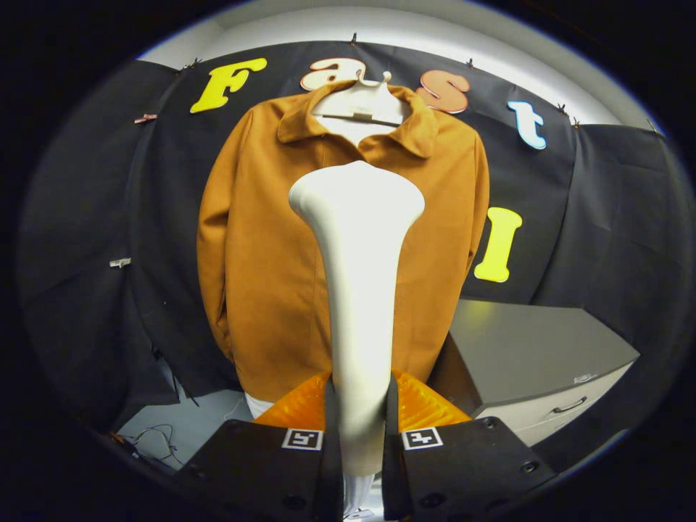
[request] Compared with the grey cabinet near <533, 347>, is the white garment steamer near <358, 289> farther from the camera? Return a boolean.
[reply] false
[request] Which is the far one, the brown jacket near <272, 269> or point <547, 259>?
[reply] point <547, 259>
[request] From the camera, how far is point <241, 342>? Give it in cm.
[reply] 33.3 centimetres
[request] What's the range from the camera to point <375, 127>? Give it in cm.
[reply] 29.0 centimetres
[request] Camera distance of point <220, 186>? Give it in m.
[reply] 0.304 metres
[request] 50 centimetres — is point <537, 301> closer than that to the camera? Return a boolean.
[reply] false
